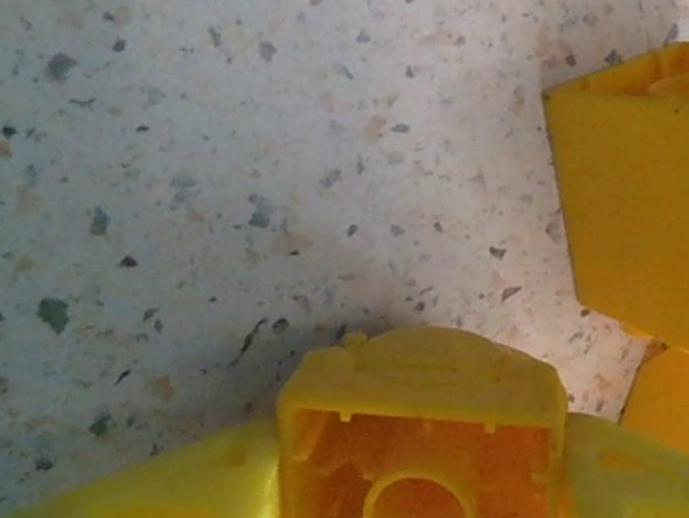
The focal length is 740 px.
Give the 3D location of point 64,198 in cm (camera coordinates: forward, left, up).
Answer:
(8.7, 3.2, 0.7)

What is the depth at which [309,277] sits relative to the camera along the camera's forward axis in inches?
4.04

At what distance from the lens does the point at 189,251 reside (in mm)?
95

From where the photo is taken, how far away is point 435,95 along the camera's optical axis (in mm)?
103

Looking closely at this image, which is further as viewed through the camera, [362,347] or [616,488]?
[362,347]

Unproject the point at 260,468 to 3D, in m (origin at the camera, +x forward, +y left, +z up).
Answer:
(0.080, 0.009, -0.022)

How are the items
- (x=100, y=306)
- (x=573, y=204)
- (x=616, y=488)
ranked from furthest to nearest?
(x=573, y=204) → (x=100, y=306) → (x=616, y=488)

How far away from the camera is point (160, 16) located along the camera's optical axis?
0.086 metres

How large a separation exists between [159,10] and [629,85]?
0.069 m

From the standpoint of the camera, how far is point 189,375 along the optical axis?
9.9cm

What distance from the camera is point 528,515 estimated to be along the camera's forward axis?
0.084 metres

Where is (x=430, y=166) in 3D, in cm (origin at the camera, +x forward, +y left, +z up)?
(10.6, -1.3, 1.4)

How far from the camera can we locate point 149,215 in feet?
0.301

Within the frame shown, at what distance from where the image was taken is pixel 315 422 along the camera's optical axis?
0.086 metres

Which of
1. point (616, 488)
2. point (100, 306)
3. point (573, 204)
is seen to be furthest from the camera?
point (573, 204)

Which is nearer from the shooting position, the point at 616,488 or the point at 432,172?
the point at 616,488

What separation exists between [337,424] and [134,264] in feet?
0.103

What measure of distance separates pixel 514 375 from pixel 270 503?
3.3cm

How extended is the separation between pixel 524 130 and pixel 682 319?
3.6cm

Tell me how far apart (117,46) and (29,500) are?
0.183ft

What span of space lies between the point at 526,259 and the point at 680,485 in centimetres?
5.1

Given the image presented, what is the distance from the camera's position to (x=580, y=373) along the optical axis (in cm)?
12.9

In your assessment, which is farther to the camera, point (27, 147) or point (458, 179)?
point (458, 179)
